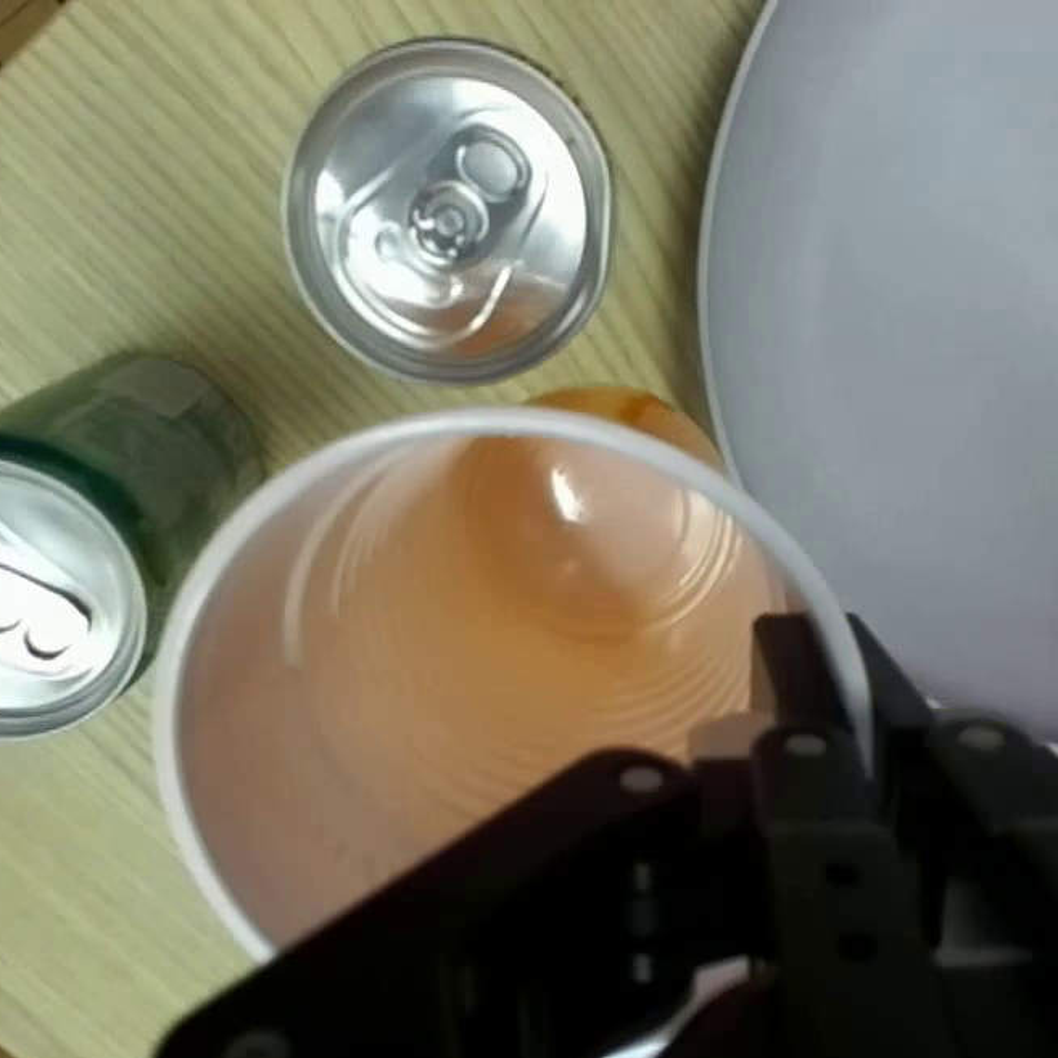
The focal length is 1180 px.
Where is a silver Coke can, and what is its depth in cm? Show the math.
Position in the image: (446, 179)
Edges: (282, 210), (611, 210)
Size in pixels = 611 - 282 = 329 px
Real size ≈ 5.6 cm
Distance = focal length * real size / size in pixels = 1180 * 5.6 / 329 = 20.1 cm
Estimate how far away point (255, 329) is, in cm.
29.9
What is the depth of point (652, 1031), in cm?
12.2
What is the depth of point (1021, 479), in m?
0.320
